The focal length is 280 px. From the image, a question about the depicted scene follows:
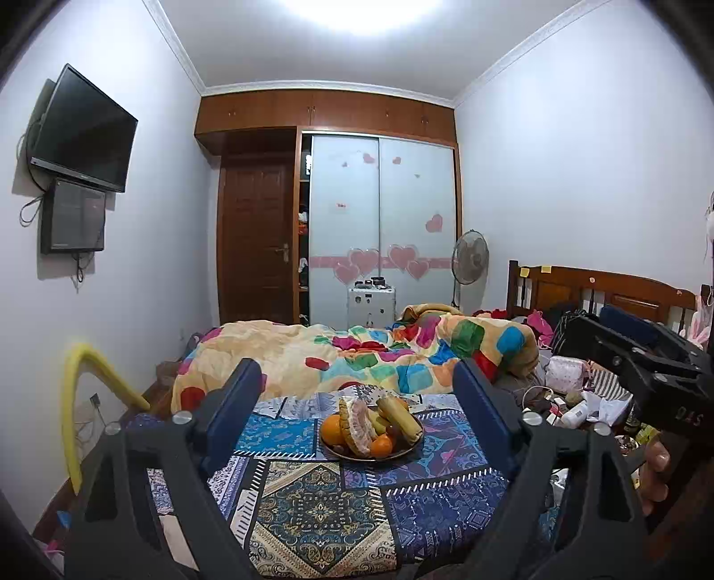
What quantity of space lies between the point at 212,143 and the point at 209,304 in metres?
1.716

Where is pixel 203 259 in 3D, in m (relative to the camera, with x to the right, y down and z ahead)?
(-1.621, -0.299, 2.549)

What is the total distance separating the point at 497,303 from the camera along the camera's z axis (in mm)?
1968

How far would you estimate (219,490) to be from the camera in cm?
29.0

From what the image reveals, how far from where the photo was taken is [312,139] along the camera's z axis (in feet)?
7.205

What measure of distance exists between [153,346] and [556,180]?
2.817 metres

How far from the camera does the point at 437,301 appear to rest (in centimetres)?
249.3

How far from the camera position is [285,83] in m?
1.987

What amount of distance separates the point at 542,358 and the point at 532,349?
13.94 inches

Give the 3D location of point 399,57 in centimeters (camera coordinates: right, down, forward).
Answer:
(33.6, -188.9, 163.6)

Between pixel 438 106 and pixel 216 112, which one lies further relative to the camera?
pixel 438 106

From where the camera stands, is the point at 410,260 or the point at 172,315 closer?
the point at 172,315

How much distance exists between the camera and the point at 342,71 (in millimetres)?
1887

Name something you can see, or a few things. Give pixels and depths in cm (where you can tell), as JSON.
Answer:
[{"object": "patterned blue cloth", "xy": [321, 499], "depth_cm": 30.6}, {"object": "wooden headboard", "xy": [602, 290]}, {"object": "yellow padded rail", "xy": [69, 401]}, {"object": "colourful quilt", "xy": [357, 357], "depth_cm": 101.2}]

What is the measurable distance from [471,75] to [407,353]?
240.6cm

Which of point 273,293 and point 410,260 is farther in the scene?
point 273,293

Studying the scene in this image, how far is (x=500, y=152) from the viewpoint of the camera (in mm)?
1754

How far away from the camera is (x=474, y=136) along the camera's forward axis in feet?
6.782
